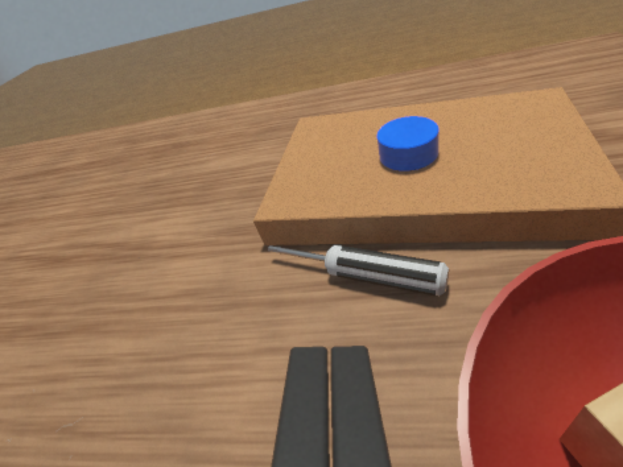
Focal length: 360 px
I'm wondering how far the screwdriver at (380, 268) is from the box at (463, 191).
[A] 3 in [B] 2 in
[A] 3 in
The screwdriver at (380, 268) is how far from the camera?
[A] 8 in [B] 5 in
[A] 8 in
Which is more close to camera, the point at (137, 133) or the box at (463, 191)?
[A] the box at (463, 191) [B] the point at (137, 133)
[A] the box at (463, 191)
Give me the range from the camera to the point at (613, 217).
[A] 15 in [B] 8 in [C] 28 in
[B] 8 in
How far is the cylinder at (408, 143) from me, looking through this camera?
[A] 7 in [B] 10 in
[B] 10 in
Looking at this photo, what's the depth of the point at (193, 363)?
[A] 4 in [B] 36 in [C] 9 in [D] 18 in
[C] 9 in
